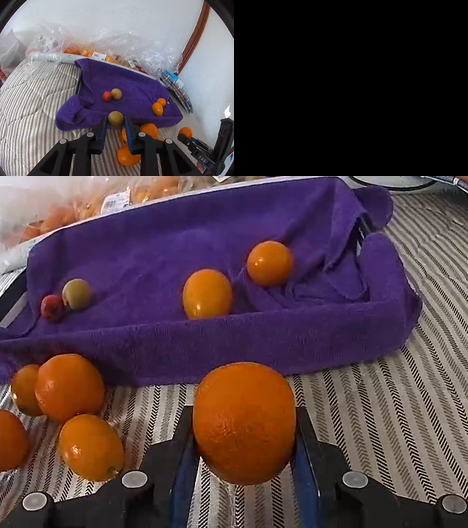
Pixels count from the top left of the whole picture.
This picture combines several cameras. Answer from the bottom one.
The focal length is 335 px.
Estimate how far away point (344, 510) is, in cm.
7.1
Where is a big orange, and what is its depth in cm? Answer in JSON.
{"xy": [245, 423], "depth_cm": 9.6}
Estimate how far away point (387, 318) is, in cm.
15.4
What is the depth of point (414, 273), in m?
0.221
